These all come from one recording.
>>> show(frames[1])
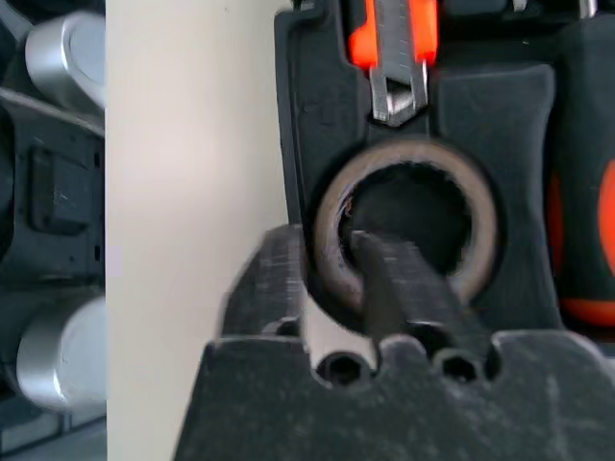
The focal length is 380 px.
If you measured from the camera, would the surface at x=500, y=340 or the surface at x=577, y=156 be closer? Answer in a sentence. When the surface at x=500, y=340 and the surface at x=577, y=156 are compared by distance to the camera, the closer is the surface at x=500, y=340.
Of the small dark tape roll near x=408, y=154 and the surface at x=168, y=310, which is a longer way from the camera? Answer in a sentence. Checking the small dark tape roll near x=408, y=154 against the surface at x=168, y=310, the farther from the camera turns out to be the surface at x=168, y=310.
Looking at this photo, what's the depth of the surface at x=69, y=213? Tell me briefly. The camera is separated from the surface at x=69, y=213 by 283mm.
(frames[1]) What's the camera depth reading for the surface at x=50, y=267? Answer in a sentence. The camera sees the surface at x=50, y=267 at a depth of 277mm.
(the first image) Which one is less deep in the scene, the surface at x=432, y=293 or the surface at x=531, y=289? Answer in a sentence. Of the surface at x=432, y=293 and the surface at x=531, y=289, nearest the camera position is the surface at x=432, y=293.
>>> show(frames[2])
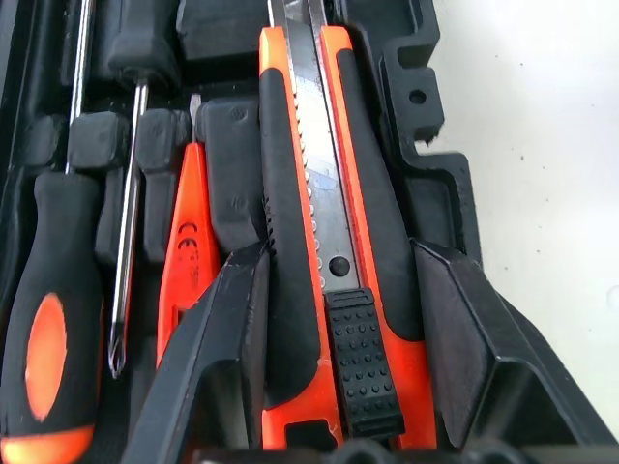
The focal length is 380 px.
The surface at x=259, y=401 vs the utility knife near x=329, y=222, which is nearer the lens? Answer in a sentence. In this photo, of the surface at x=259, y=401 and the utility knife near x=329, y=222, the one closer to the camera is the surface at x=259, y=401.
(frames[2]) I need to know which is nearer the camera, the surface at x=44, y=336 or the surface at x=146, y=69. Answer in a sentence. Looking at the surface at x=44, y=336 and the surface at x=146, y=69, what sits nearer the lens is the surface at x=44, y=336.
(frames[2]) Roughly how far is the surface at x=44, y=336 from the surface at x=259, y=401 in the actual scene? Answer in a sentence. The vector from the surface at x=44, y=336 to the surface at x=259, y=401 has a length of 67mm.
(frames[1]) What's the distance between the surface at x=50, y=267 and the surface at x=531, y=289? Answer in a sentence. The actual distance between the surface at x=50, y=267 and the surface at x=531, y=289 is close to 305mm.
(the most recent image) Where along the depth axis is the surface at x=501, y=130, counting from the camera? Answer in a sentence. The distance between the lens and the surface at x=501, y=130 is 134mm.
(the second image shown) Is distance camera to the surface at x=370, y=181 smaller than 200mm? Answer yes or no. yes
